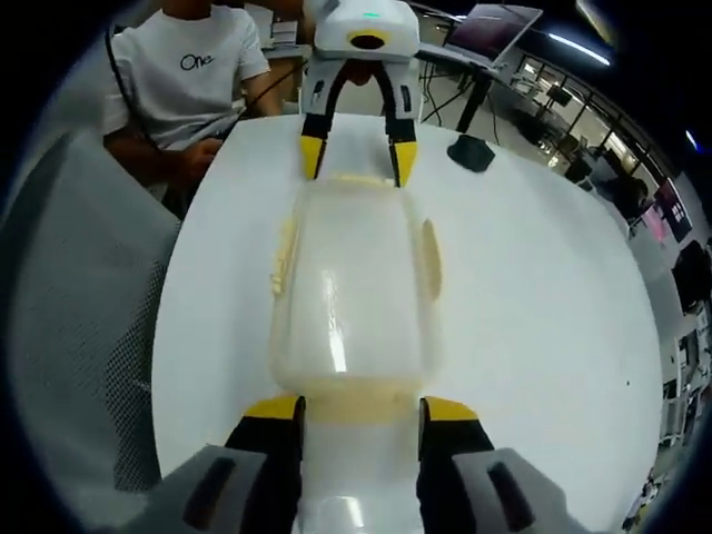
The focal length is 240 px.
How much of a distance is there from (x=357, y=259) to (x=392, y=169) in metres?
0.132

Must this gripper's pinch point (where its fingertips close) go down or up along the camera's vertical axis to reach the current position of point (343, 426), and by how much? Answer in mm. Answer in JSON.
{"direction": "down", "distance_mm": 33}

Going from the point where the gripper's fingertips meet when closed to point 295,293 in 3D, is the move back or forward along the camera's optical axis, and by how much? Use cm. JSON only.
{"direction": "forward", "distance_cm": 3.1}

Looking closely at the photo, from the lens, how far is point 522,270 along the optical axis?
0.203 meters

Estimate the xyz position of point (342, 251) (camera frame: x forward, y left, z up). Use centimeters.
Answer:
(17.9, 1.2, 2.3)

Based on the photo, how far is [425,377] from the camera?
14.4 centimetres

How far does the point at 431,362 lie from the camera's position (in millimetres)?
149

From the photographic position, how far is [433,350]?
0.153 meters

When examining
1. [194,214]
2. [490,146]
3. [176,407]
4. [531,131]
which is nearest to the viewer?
[176,407]

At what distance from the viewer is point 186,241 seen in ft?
0.539

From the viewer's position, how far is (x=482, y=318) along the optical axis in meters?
0.170

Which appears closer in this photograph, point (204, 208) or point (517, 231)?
point (204, 208)

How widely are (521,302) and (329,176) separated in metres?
0.226

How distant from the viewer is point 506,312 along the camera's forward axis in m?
0.177

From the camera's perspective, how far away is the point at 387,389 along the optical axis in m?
0.137

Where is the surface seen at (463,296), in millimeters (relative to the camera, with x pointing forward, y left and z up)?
(177, -86, -12)

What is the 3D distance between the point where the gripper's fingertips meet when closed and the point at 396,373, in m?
0.021

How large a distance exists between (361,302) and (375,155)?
0.618ft

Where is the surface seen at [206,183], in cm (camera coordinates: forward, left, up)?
(19.9, 16.3, 10.7)

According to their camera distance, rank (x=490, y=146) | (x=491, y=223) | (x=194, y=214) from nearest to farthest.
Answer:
(x=194, y=214)
(x=491, y=223)
(x=490, y=146)

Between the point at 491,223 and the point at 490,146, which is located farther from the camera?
the point at 490,146

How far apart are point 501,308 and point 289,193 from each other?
21.9 cm

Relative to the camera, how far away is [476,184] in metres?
0.260

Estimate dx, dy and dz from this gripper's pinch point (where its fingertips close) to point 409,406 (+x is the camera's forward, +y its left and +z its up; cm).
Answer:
(0.6, -2.3, -2.5)

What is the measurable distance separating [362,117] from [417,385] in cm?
36.7

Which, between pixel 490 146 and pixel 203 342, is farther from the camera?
pixel 490 146

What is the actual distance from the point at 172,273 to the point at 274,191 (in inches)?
4.67
